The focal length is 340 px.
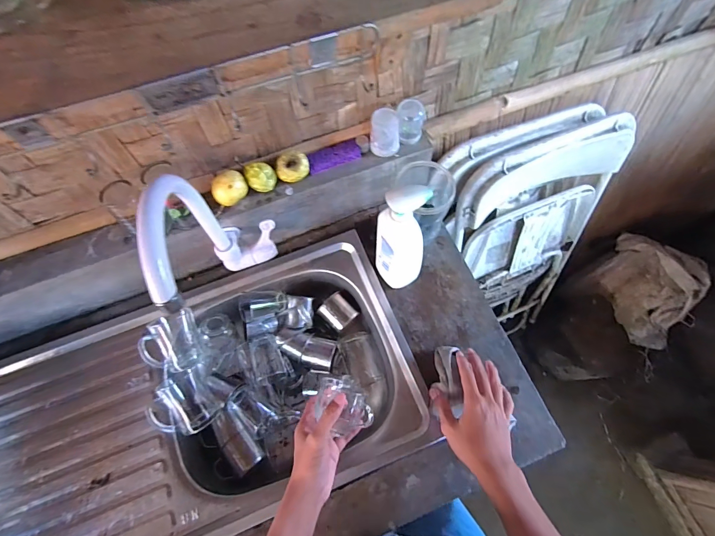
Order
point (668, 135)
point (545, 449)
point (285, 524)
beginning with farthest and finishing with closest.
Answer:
point (668, 135) > point (545, 449) > point (285, 524)

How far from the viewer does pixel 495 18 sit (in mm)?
568

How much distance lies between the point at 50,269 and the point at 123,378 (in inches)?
8.46

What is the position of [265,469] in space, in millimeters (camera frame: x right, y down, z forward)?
(-168, 366, 624)

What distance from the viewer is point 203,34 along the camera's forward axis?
0.291 meters

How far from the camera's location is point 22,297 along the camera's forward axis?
0.556 metres

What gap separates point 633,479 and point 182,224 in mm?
1680

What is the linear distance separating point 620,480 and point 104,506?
158.6cm

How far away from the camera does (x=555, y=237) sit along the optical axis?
0.989 metres

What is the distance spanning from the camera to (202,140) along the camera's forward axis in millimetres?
550

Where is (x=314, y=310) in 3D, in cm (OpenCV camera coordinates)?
(-8.6, 8.5, 69.8)

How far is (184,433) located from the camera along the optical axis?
57.9 cm

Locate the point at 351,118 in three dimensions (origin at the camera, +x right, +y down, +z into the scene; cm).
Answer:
(-1.1, -26.4, 60.7)

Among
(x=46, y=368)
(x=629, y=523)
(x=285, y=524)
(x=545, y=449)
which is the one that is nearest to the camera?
(x=285, y=524)

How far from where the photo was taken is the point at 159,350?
0.596m

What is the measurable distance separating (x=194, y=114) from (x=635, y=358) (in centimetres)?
173.7

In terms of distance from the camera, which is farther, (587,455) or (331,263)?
(587,455)

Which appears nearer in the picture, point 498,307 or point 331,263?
point 331,263

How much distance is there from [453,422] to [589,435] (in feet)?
3.933

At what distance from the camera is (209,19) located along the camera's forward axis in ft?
0.978

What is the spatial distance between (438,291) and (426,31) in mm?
429

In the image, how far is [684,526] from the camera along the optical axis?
1151 mm

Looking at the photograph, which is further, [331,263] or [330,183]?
[331,263]
